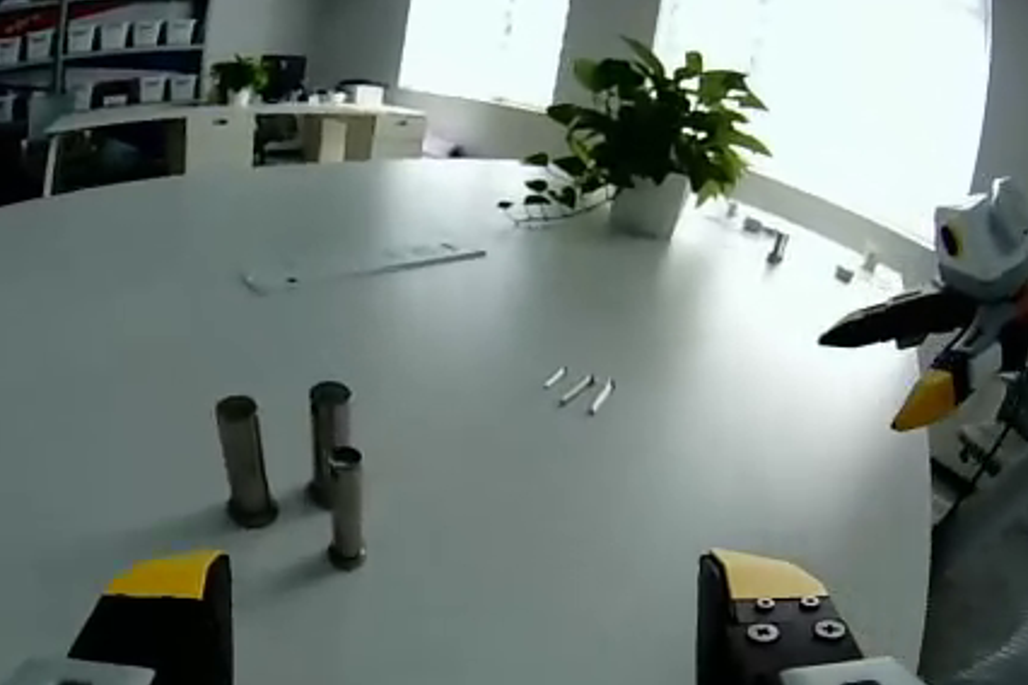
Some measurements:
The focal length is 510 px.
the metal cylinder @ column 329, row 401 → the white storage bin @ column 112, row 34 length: 534.7 cm
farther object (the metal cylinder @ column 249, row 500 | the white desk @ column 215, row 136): The white desk
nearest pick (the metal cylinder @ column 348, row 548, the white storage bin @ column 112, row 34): The metal cylinder
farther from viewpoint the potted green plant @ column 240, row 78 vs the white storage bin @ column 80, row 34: The white storage bin
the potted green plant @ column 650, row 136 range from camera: 77.9 cm
